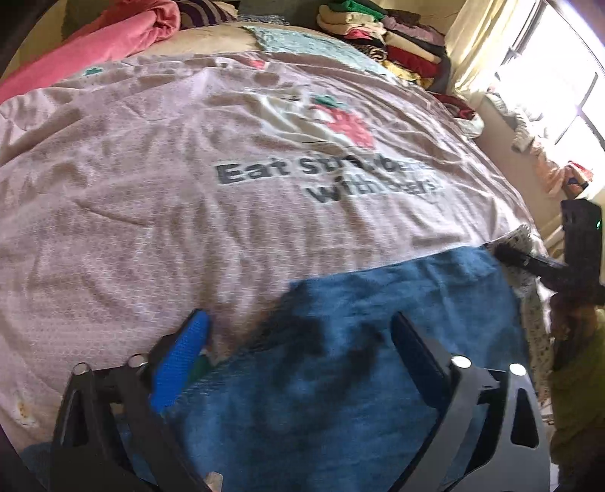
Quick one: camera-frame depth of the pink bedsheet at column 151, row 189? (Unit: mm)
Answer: approximately 126 mm
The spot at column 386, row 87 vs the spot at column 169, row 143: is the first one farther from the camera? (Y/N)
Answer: Y
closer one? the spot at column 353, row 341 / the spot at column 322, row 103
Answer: the spot at column 353, row 341
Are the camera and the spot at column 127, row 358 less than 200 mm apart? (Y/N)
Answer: Y
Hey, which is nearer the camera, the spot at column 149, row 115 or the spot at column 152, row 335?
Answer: the spot at column 152, row 335
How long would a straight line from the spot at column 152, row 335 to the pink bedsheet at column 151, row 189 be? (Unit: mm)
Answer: approximately 92 mm
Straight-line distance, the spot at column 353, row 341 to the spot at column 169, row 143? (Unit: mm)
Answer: approximately 187 mm
